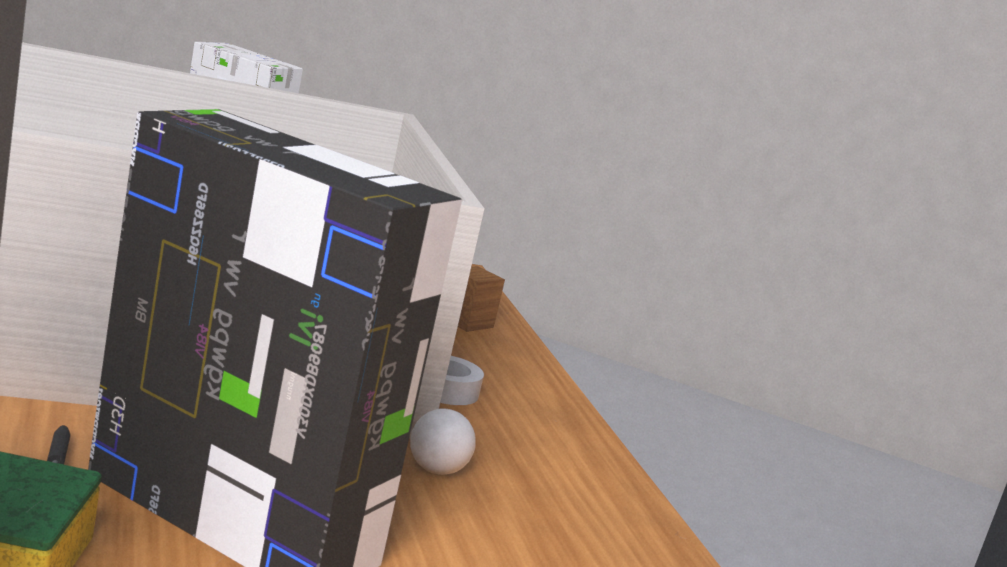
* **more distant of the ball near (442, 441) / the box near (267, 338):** the ball
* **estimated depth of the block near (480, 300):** 105.9 centimeters
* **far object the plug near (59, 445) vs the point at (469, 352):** the point at (469, 352)
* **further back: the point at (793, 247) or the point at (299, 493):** the point at (793, 247)
